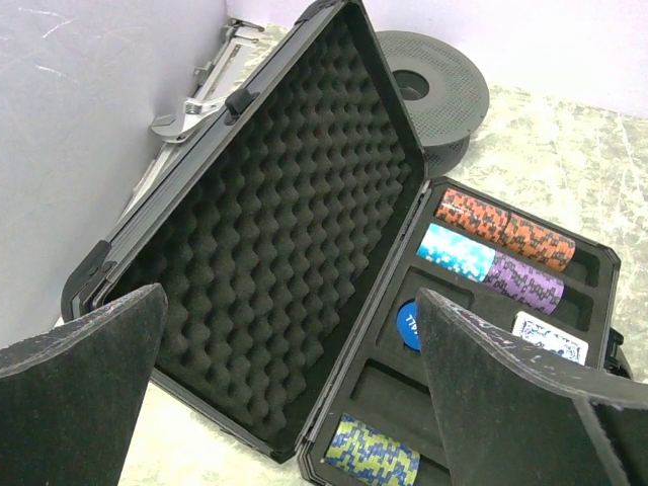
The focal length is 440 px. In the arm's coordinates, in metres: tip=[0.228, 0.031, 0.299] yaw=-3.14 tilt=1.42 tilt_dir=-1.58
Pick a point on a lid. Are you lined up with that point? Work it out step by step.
Lid: pixel (264, 228)
Going straight down, the gripper lands at: (274, 413)
Offset right in the image ≈ -0.016 m
Offset up in the image ≈ 0.120 m
Image right, in the arm's axes = (cos(yaw), sin(yaw)) = (cos(-3.14), sin(-3.14)) = (-1.000, -0.002)
Image up, in the arm's axes = (-sin(yaw), cos(yaw)) = (0.002, -1.000)
Move = offset right × image right + offset up × image up = -0.016 × (-1.000, -0.002) + 0.120 × (0.002, -1.000) = (0.016, -0.120) m
Goal = tip + move = (0.228, 0.031) + (0.016, -0.120) = (0.244, -0.089) m
Distance to move = √(0.016² + (-0.120)²) = 0.121 m
Lined up (within 0.02 m)? 0.121 ≥ 0.02, so no
